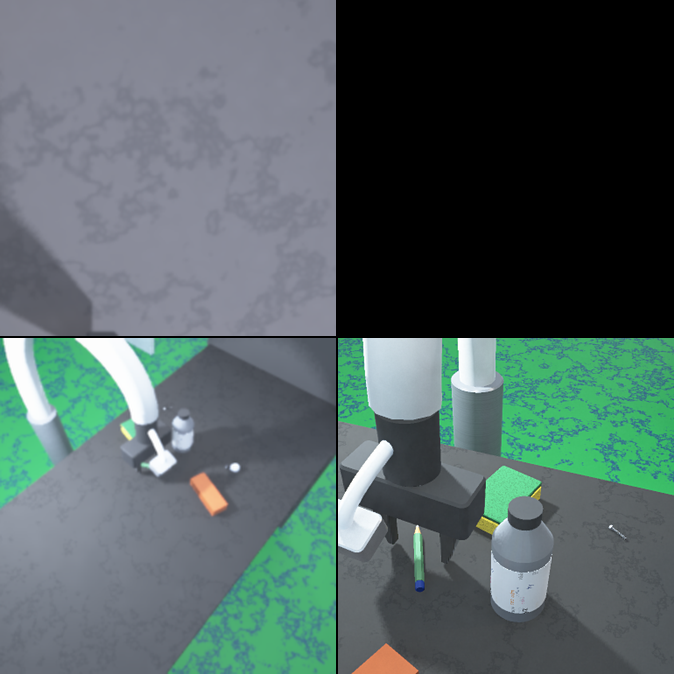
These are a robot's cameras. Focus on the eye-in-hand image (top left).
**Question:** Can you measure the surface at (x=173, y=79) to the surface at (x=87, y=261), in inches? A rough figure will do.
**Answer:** Around 2in.

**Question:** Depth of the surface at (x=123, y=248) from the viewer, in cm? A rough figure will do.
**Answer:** Depth: 10cm.

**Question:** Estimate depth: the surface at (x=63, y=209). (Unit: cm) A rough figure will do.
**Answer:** About 9cm.

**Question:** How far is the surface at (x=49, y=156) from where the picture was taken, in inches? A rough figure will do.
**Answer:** Estimated at 3in.

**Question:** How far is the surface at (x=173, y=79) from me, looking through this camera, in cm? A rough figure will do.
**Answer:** Around 9cm.

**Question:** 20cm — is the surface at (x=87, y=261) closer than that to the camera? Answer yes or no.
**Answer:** yes

